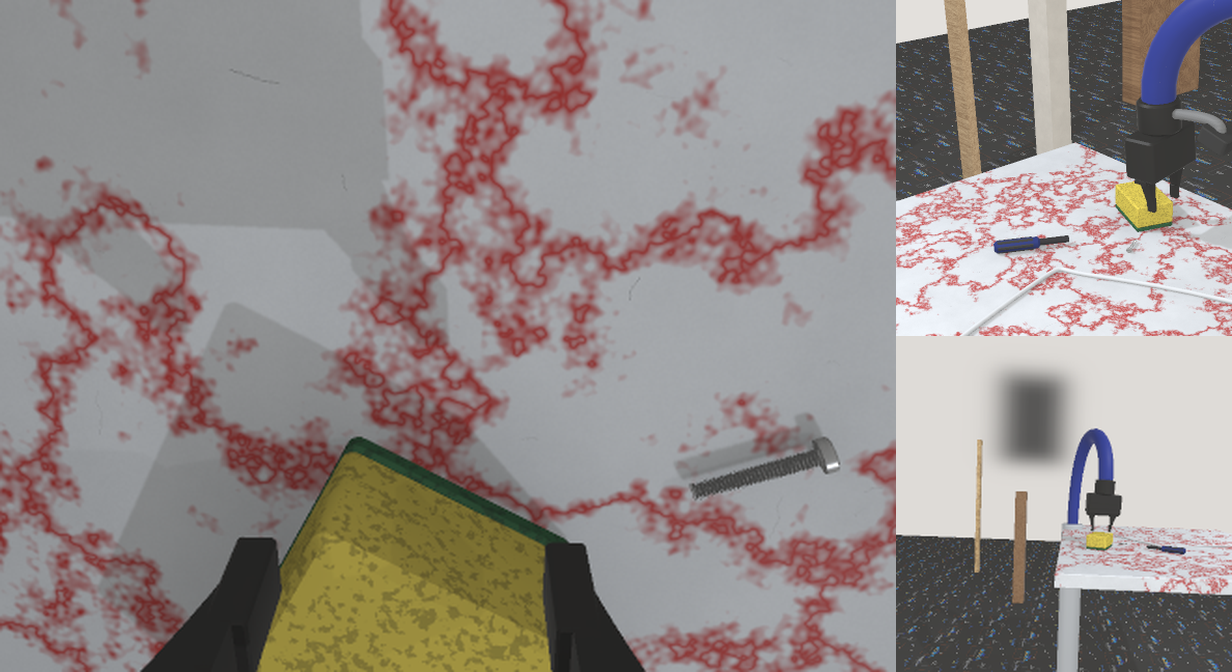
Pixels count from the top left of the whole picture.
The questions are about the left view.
Prompt: Less than 400 mm between the lens and the bolt at column 774, row 468? Reply YES or NO.
Response: YES

Prompt: Less than 90 mm between the lens and point column 191, row 461? Reply YES or NO.
Response: NO

Prompt: Less than 400 mm between the lens and point column 881, row 278? Reply YES or NO.
Response: YES

Prompt: Less than 300 mm between the lens and point column 157, row 263? Reply YES or NO.
Response: YES

Prompt: Less than 400 mm between the lens and point column 768, row 586? Reply YES or NO.
Response: YES

Prompt: Less than 200 mm between the lens and point column 381, row 607? Reply YES or NO.
Response: YES

